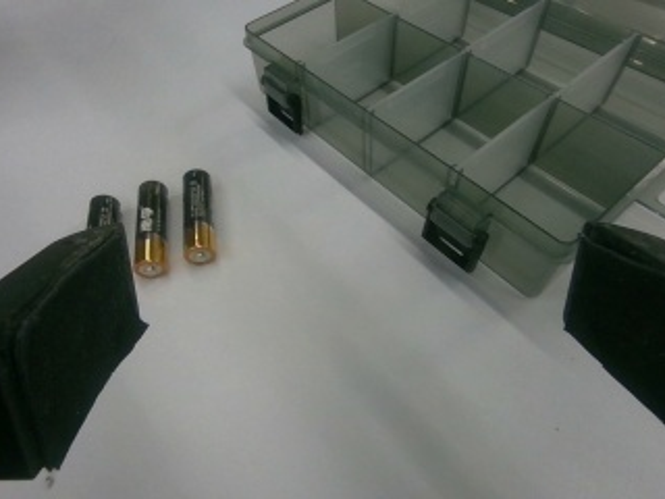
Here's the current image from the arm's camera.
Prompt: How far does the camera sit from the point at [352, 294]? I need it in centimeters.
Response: 19.2 cm

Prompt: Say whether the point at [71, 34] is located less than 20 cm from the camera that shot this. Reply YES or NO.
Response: NO

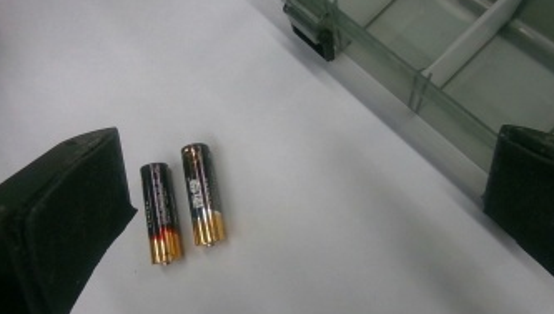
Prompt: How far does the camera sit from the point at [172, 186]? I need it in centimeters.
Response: 18.5 cm

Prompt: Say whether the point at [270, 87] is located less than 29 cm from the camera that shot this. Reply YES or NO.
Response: YES

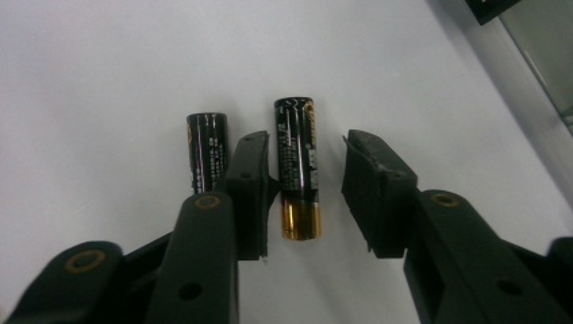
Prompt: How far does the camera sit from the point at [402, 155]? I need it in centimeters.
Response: 11.1 cm

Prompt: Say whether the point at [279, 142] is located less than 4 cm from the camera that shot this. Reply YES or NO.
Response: NO

